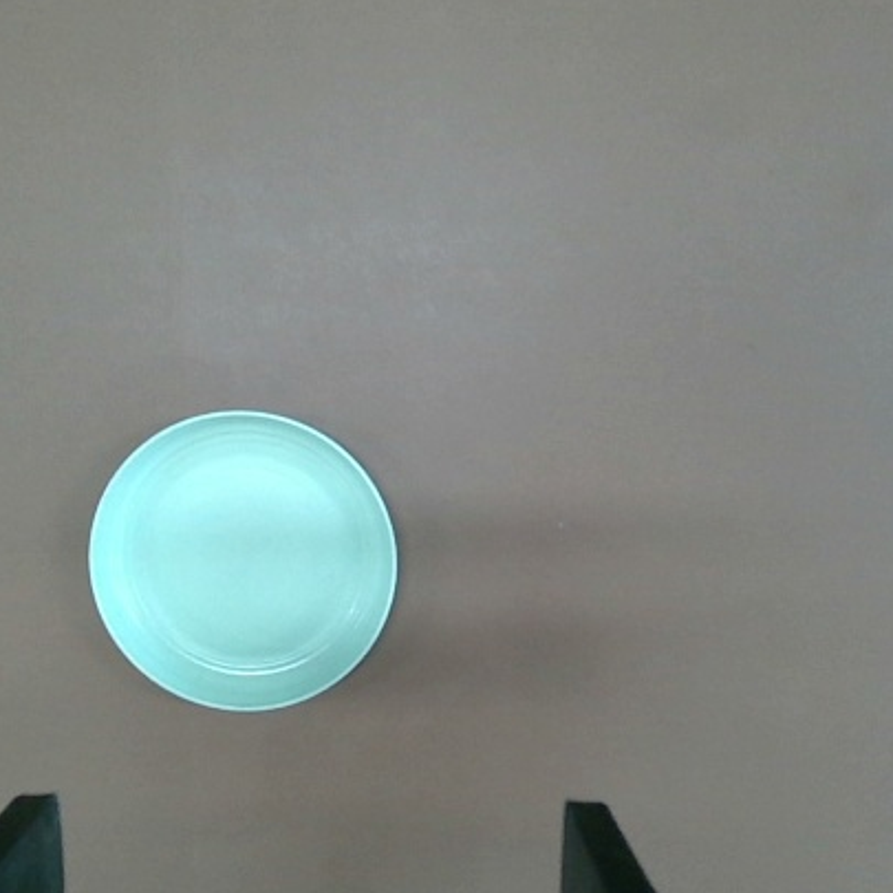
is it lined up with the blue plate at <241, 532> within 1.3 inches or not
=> No
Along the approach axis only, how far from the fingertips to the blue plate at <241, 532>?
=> Around 40.7 centimeters
